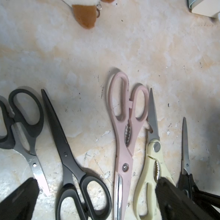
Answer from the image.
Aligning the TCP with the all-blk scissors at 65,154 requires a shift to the left.
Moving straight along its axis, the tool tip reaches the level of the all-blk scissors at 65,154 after 4.8 cm.
